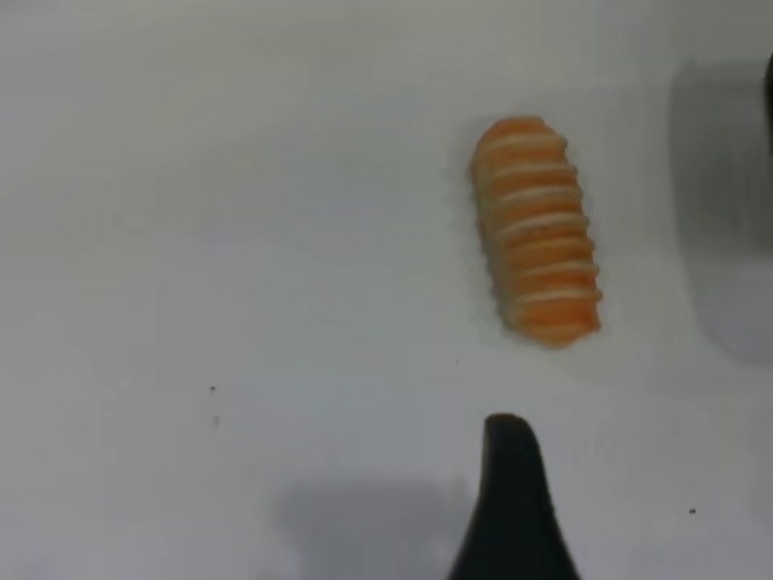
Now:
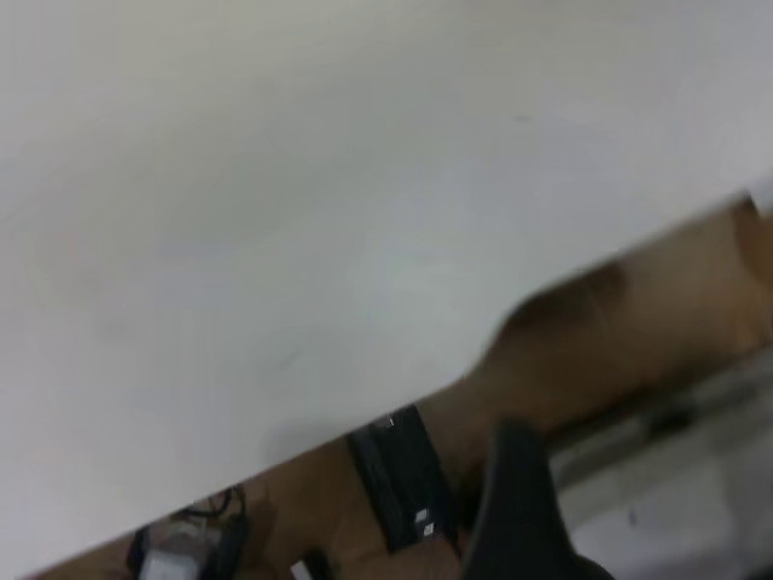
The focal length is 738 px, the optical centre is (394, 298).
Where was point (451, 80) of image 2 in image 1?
[621, 453]
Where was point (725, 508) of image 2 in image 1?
out of view
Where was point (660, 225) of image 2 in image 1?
out of view
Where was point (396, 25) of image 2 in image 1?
[581, 392]
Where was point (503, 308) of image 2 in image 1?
out of view
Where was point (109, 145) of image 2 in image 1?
[314, 439]
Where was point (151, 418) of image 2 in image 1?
out of view
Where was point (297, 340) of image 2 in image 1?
out of view
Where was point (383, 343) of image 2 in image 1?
out of view
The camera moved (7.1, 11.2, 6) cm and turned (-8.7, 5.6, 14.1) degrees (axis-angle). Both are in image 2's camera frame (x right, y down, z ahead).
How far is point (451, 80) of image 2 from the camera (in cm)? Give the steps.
In image 1: (621, 453)
Lens distortion: small
With the camera's turn undone = (621, 453) rotated by (8.7, -5.6, -14.1) degrees = (558, 289)
Disparity in y = 289 - 80 = 209 px
Pixels from centre = 289 - 298 = -9 px
Depth = (focal length * move down - pixels from centre * move ahead) / disparity = (738 * 11.2 - (-9) * 6) / 209 = (8265.6 - (-54)) / 209 = 8319.6 / 209 = 39.8 cm
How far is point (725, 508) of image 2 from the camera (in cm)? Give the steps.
In image 1: out of view, so can't triangulate
Estimated depth ~ 66.4 cm
